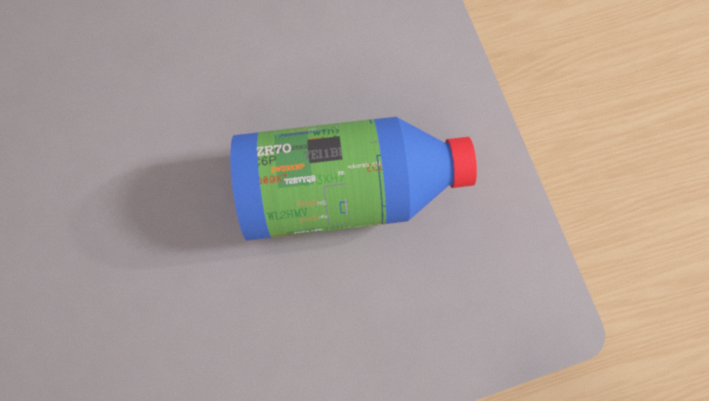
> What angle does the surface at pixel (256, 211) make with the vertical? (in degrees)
47
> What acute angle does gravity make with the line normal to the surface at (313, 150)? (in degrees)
13
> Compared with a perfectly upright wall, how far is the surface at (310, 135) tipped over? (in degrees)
55
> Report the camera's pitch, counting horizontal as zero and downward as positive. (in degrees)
75
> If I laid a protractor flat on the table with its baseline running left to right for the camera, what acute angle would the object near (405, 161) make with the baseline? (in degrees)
7
